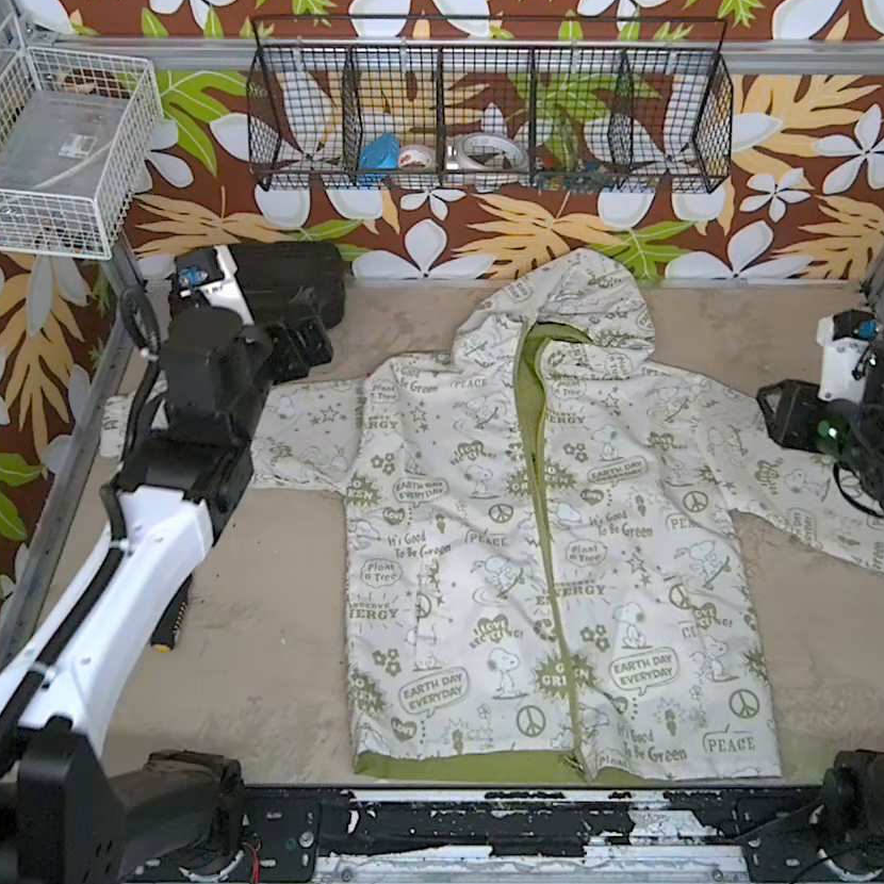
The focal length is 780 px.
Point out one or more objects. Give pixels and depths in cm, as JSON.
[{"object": "white wire basket", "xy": [50, 152], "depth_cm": 87.3}, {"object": "larger tape roll", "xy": [507, 152], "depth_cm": 99.3}, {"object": "black wire shelf basket", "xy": [377, 101], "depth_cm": 97.7}, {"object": "blue object in basket", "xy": [385, 152], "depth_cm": 94.4}]
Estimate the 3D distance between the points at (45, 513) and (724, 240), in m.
1.05
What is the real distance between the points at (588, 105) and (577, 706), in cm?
71.1
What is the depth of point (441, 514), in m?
0.96
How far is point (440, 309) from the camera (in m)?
1.21
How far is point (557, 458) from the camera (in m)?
1.03
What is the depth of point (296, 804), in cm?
77.3
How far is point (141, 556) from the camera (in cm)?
51.2
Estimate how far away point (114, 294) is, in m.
1.23
